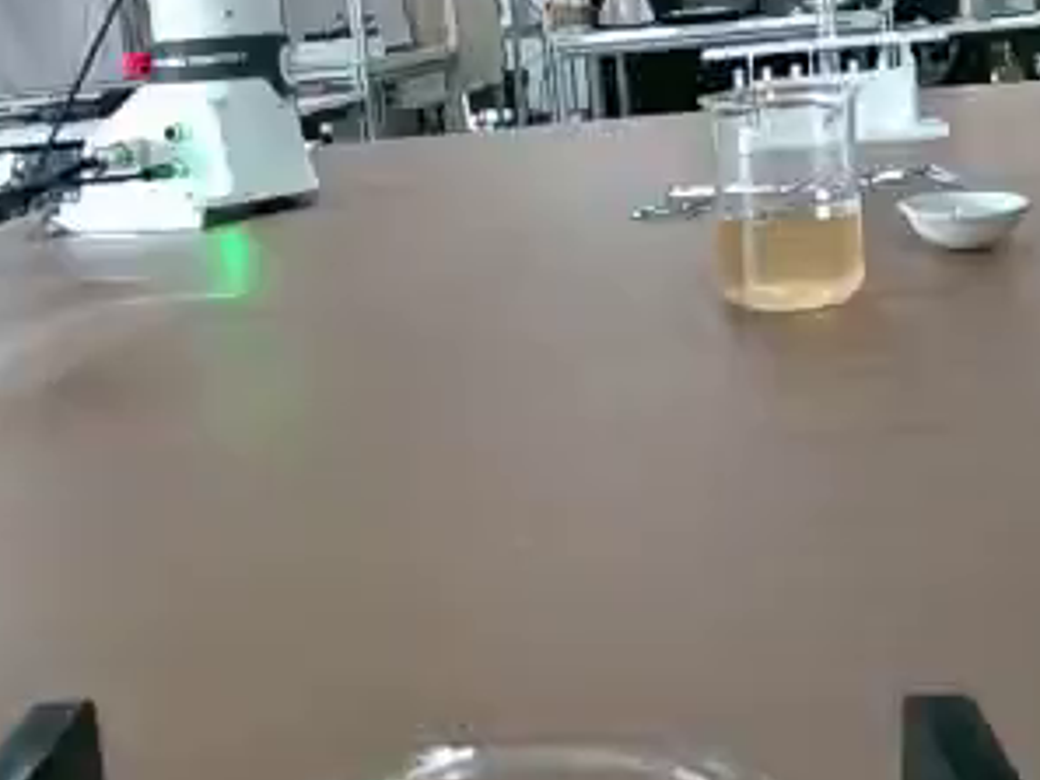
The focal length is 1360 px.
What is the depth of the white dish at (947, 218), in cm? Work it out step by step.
Actual size ≈ 5.6 cm
Edge pixels: (908, 220), (1017, 220)
Size in the image = 1017 - 908 = 109 px
Distance = focal length * actual size / size in the image = 1360 * 5.6 / 109 = 69.9 cm
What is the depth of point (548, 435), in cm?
48.6
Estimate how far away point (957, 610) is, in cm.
32.2
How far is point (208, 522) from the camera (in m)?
0.427
